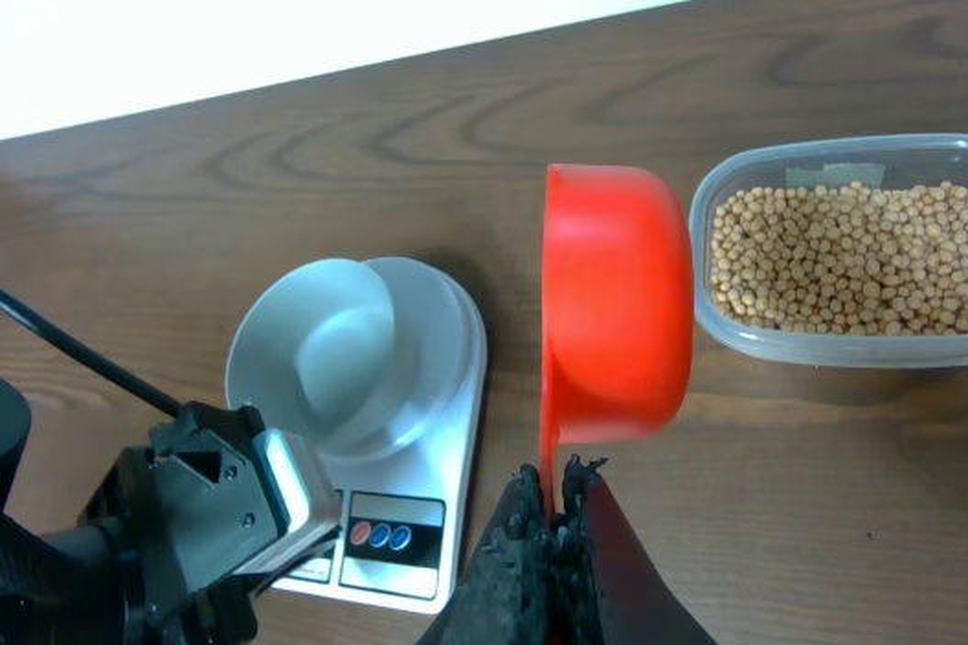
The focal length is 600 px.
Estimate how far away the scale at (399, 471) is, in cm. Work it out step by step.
True size ≈ 20.4 cm
Opposite edges: (360, 601), (450, 277)
Size in pixels = √((450 − 360)² + (601 − 277)²) = 336 px
Distance = focal length × true size / size in pixels = 600 × 20.4 / 336 = 36.4 cm
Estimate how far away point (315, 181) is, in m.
0.54
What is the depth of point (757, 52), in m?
0.44
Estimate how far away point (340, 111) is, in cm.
56.6
